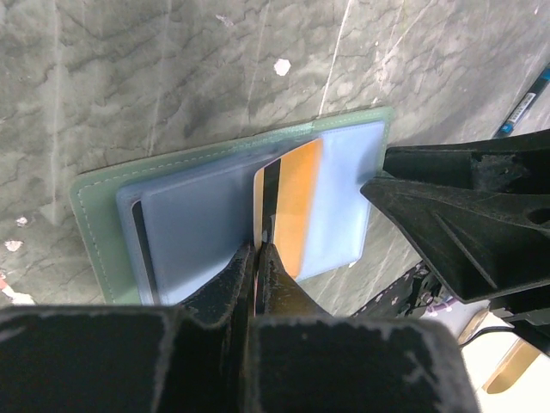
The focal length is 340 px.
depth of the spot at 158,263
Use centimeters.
13.9 cm
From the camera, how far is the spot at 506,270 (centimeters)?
15.7 cm
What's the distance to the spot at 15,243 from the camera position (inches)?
4.1 in
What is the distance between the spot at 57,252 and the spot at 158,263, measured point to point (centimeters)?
3.7 cm
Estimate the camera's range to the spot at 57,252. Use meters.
0.114 m
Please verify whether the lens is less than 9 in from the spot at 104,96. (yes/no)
yes
